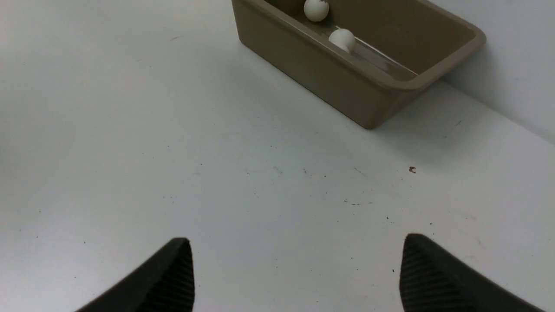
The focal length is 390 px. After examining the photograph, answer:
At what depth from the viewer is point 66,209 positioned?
342mm

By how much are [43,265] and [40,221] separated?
0.043 metres

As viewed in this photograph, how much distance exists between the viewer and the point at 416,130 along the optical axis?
49.8 cm

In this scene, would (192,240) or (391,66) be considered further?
(391,66)

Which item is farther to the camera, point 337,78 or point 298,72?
point 298,72

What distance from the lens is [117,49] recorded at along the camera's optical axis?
506mm

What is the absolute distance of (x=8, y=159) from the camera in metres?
0.366

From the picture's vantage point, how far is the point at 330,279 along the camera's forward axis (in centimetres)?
33.9

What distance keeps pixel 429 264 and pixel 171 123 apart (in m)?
0.378

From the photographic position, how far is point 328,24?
2.103 feet

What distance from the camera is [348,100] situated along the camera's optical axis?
468 millimetres

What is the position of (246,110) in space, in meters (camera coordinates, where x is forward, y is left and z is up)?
(0.470, 0.047, 0.063)

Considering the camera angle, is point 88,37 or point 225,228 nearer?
point 225,228

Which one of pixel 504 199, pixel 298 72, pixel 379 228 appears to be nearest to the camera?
pixel 379 228

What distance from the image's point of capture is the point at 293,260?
0.346 meters

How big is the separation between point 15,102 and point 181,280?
0.414m

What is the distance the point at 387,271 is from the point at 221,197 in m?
0.168

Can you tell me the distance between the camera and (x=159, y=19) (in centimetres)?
56.9

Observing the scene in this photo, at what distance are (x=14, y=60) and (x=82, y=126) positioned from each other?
0.142m

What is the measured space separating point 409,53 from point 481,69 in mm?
100

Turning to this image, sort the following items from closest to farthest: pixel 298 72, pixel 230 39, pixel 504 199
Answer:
pixel 504 199 < pixel 298 72 < pixel 230 39

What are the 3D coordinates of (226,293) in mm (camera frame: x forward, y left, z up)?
(316, 48, -105)

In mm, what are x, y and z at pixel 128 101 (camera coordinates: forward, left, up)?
(445, 177, 69)
